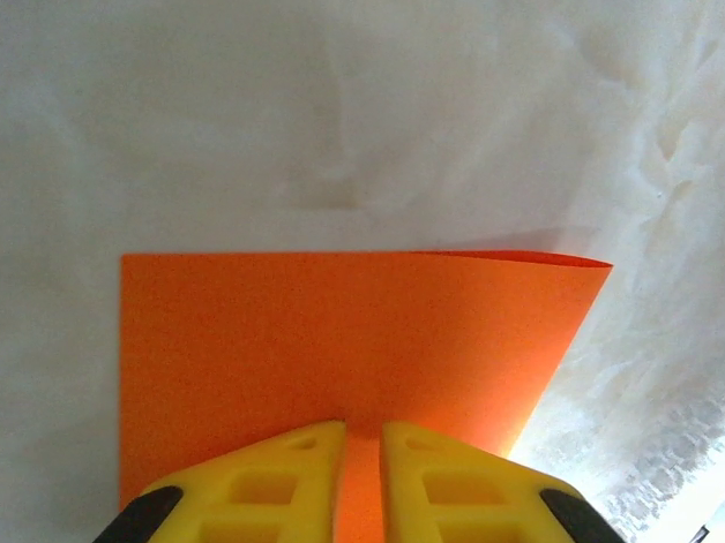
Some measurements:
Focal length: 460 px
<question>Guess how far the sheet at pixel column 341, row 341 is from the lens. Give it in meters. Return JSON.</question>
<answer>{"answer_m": 0.079}</answer>
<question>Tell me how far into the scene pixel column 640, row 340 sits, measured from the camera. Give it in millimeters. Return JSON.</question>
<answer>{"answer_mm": 154}</answer>
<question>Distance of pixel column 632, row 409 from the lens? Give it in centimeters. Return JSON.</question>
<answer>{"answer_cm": 18.5}</answer>
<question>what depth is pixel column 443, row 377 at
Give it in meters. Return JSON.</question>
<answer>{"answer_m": 0.100}</answer>
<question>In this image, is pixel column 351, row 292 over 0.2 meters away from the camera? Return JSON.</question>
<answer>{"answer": false}</answer>
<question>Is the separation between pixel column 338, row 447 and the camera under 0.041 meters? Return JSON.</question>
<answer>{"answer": false}</answer>
